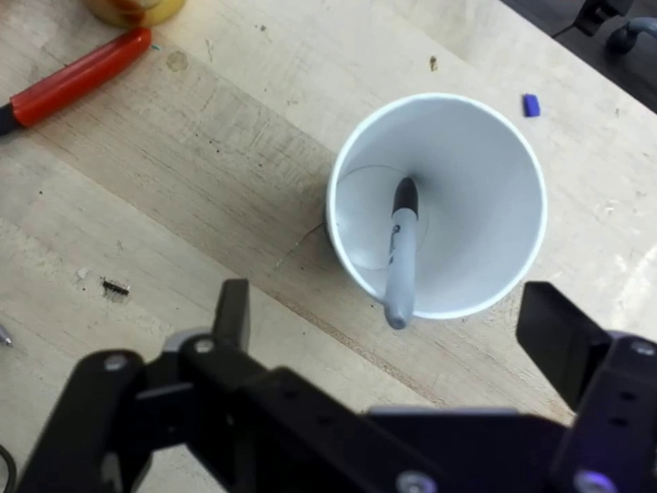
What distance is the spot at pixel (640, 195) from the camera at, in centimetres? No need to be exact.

About 33 centimeters

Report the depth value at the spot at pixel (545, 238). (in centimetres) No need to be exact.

About 32 centimeters

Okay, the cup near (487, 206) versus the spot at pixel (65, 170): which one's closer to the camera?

The cup near (487, 206)

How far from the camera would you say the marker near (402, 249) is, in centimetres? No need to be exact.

About 21 centimeters

